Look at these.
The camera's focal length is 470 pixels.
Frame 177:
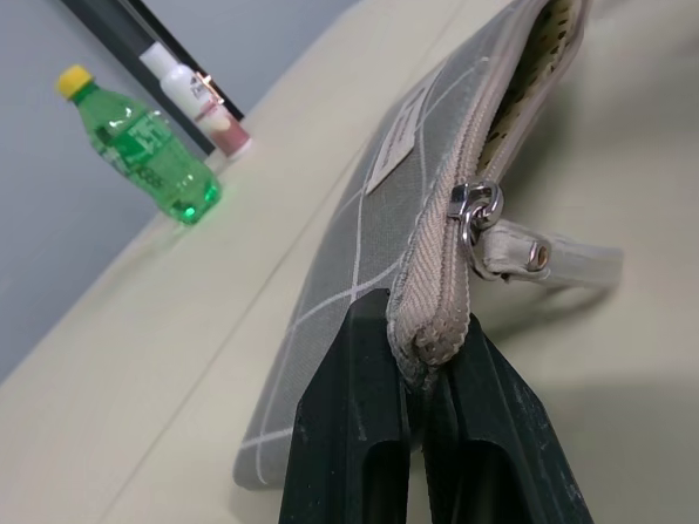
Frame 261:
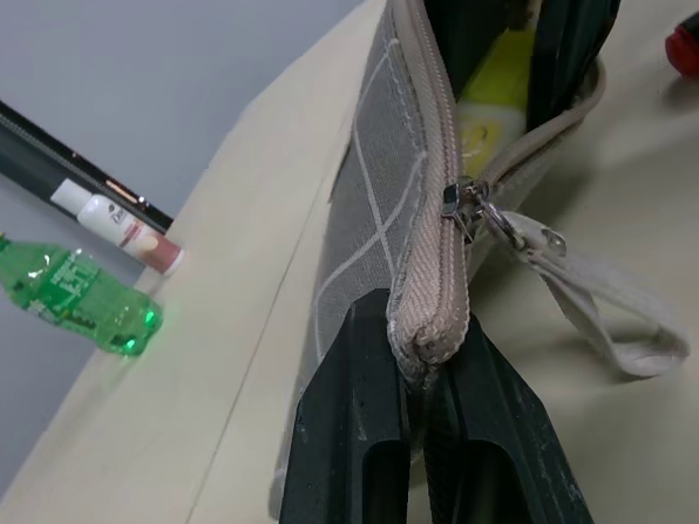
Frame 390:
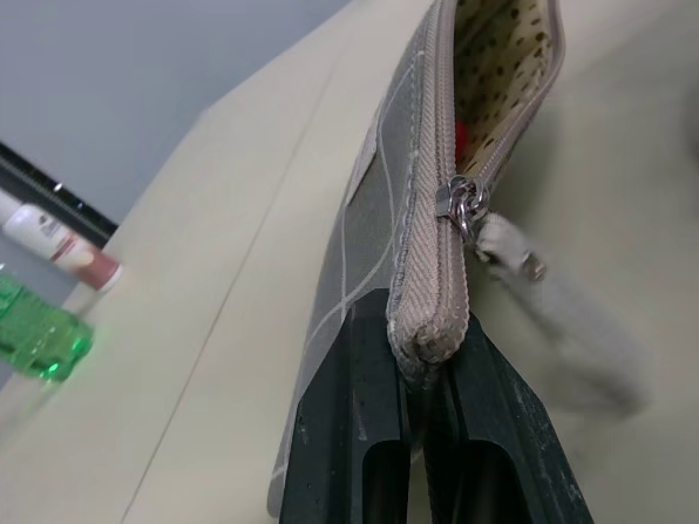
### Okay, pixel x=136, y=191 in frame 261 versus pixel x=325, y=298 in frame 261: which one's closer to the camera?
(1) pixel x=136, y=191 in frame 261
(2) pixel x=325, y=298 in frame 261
(2)

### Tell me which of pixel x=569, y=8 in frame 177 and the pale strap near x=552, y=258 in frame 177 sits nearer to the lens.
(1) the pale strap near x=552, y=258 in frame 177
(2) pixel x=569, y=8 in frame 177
(1)

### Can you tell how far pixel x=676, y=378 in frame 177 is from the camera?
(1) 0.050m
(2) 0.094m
(2)

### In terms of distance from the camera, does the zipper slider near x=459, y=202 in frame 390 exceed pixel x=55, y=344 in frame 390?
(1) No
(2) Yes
(1)

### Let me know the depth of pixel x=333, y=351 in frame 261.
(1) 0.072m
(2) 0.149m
(1)

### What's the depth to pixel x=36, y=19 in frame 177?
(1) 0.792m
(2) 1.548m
(1)

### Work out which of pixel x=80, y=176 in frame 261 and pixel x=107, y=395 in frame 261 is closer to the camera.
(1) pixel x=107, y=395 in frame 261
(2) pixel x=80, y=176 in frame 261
(1)

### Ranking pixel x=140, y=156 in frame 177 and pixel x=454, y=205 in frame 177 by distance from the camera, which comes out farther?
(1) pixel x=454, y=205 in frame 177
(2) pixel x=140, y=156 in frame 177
(2)

